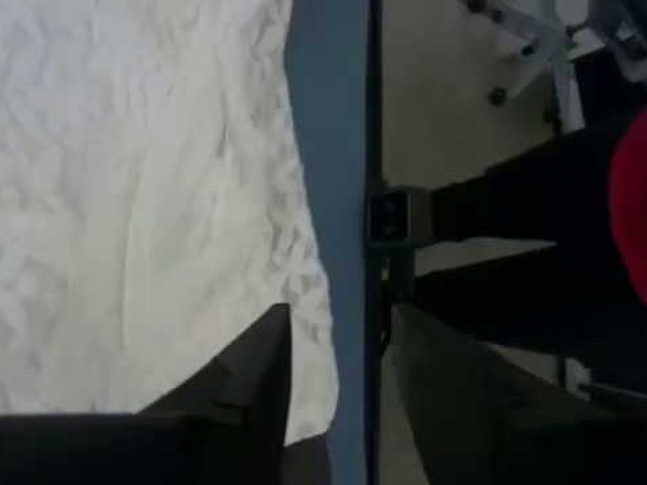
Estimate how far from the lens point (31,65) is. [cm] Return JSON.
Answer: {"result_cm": 23.6}
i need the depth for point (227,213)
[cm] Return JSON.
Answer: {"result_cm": 28.9}
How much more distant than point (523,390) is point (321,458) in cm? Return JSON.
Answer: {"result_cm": 25.5}
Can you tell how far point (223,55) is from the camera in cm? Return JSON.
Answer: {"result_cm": 29.8}
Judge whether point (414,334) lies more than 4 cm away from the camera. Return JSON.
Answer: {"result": true}
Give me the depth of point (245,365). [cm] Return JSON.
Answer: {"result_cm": 7.0}
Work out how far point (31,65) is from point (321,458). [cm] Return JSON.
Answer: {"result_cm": 31.6}
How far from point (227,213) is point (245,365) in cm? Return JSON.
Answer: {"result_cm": 22.8}
